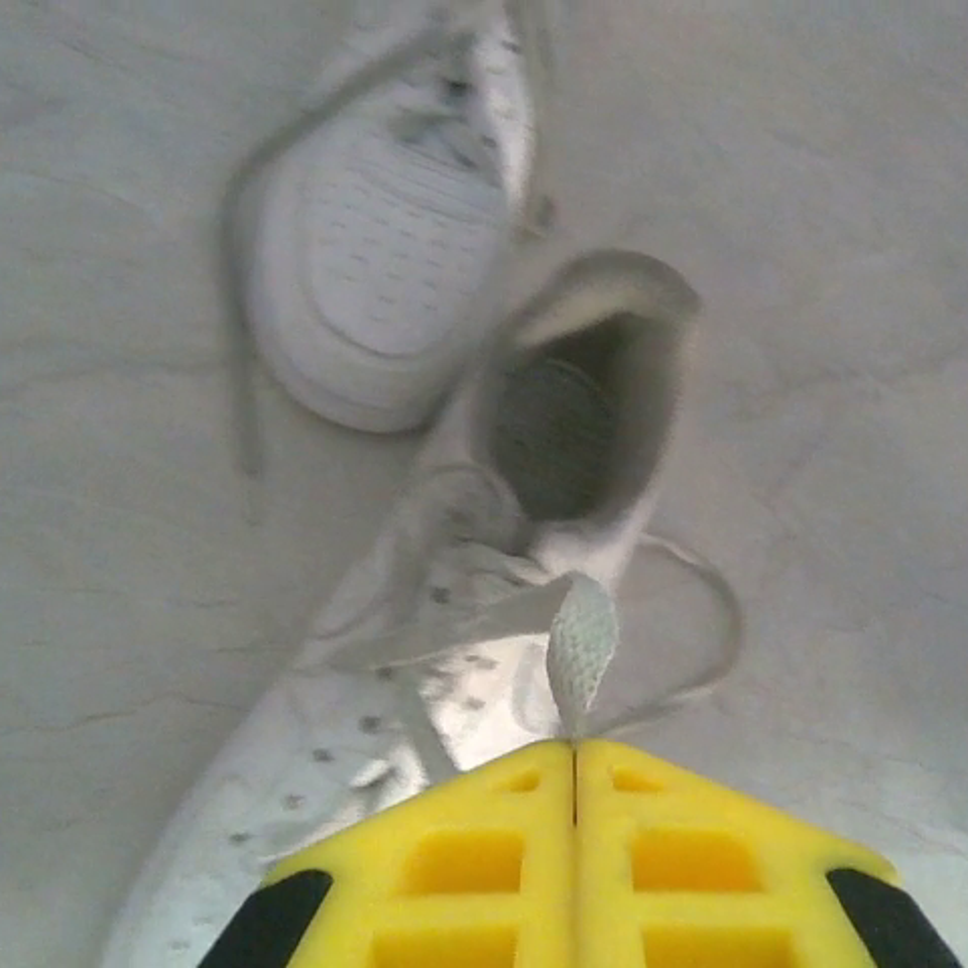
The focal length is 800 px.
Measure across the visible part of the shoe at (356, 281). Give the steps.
Real size ≈ 12.9 cm
Endpoints: (260, 352), (535, 151)
Size in pixels = √((535 - 260)² + (352 - 151)²) = 341 px
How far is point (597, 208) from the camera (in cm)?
39.1
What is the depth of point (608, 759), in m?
0.085
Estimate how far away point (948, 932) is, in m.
0.333
